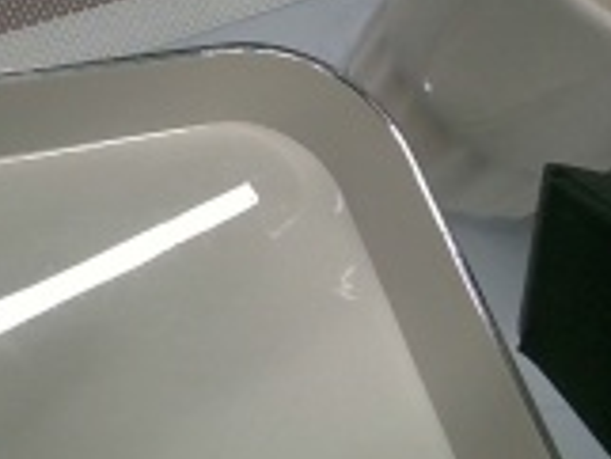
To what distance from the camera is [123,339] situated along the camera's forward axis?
0.506 feet

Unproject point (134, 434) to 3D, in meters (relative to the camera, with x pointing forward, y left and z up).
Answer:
(0.149, 0.031, -0.037)

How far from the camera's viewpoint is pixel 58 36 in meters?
0.177

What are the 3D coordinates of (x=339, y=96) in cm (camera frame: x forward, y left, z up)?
(17.1, -0.6, 2.7)

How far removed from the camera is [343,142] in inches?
6.89

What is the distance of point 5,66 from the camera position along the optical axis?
0.552 ft

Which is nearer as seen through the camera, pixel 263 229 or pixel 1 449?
pixel 1 449

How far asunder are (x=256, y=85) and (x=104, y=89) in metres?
0.033

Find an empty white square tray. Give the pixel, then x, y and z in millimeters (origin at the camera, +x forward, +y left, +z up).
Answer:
(138,320), at (157, 32, -17)

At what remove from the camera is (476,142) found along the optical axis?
0.171 m

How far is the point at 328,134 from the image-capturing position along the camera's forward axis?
0.176m

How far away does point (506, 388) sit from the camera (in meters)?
0.159

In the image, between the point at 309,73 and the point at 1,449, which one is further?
the point at 309,73

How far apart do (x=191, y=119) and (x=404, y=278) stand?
5.4 cm

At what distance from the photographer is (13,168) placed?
0.509 ft

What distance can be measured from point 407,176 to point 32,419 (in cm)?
8.5

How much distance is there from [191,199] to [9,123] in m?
0.040
